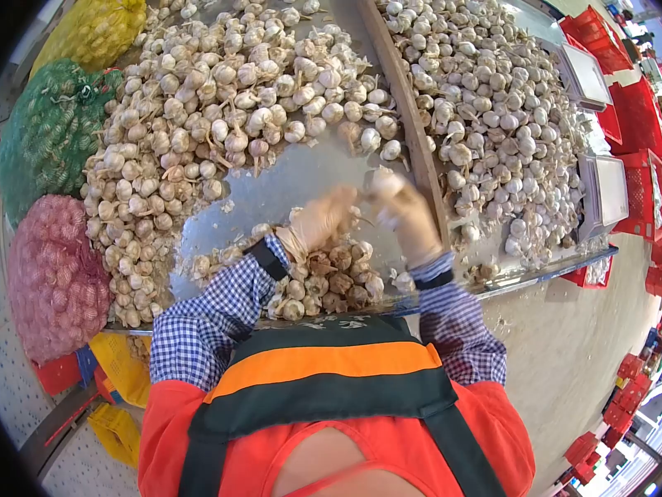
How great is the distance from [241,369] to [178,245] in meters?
0.47

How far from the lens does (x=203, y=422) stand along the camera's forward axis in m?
0.17

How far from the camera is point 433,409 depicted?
18.5 centimetres

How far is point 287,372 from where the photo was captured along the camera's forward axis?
0.22m

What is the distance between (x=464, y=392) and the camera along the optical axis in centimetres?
21.4

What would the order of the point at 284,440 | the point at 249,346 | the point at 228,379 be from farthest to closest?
the point at 249,346 → the point at 228,379 → the point at 284,440

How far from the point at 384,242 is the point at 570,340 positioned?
108.97 inches

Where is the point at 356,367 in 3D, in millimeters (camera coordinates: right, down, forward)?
(23, 118, 232)

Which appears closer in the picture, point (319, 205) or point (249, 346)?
point (249, 346)

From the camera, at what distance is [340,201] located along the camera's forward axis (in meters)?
0.38

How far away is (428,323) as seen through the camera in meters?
0.40

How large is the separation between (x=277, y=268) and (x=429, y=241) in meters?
0.24

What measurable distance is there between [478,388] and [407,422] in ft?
0.52

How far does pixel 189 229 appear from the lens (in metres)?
0.56

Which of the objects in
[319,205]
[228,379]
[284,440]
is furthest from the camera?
[319,205]

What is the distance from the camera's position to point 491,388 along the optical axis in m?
0.25

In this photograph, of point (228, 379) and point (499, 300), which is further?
point (499, 300)

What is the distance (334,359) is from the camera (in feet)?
0.79

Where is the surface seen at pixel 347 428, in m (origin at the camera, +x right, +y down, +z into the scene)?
(0.011, 0.151, 0.175)

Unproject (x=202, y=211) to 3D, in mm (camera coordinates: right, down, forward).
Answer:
(-307, -87, 550)

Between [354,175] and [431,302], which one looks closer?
[431,302]

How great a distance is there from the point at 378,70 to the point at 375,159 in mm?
242

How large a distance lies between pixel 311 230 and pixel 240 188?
276 mm
